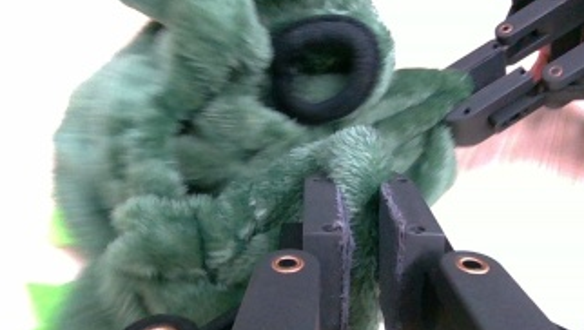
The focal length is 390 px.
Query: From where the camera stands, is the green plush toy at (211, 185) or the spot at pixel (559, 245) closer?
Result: The green plush toy at (211, 185).
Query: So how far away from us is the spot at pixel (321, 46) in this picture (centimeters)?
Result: 11.5 cm.
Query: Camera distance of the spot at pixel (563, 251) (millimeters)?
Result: 188 mm.
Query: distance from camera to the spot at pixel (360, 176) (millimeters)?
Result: 104 mm.
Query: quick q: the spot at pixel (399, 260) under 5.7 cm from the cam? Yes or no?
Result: No.
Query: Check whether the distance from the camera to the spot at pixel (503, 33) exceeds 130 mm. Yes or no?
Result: Yes.
